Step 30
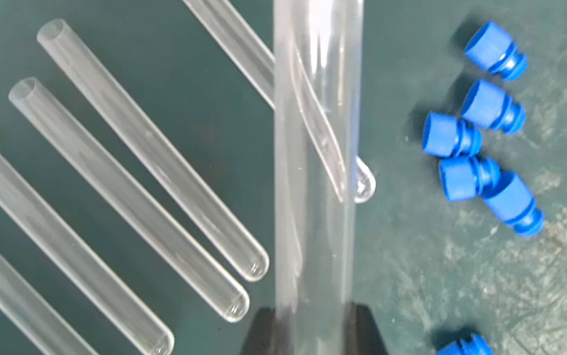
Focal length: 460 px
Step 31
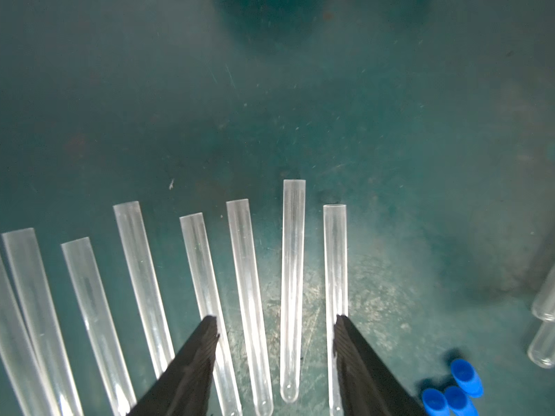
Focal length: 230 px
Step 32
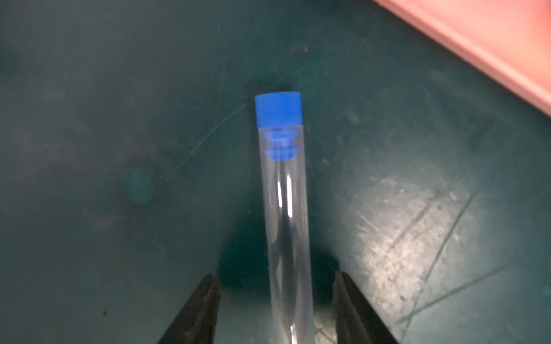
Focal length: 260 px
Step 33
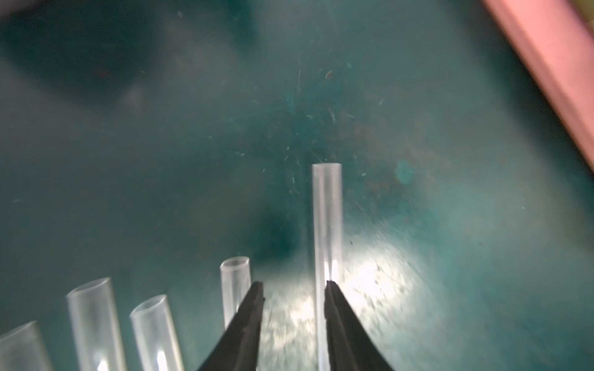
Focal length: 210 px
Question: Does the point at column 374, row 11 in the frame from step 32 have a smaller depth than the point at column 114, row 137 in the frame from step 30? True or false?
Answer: true

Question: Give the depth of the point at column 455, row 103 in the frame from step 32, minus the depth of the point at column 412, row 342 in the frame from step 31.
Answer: -89 millimeters

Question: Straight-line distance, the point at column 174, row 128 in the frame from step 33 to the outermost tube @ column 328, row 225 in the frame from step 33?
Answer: 102 millimeters

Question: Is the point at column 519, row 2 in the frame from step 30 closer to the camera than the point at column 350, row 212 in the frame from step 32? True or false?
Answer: false

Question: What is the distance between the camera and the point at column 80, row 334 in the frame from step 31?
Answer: 170 millimeters

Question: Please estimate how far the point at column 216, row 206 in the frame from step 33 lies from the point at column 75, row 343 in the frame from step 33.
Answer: 104 millimeters

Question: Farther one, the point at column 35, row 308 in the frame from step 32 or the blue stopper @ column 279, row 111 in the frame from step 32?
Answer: the point at column 35, row 308 in the frame from step 32

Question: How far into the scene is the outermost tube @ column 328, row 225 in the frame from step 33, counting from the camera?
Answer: 123 millimeters

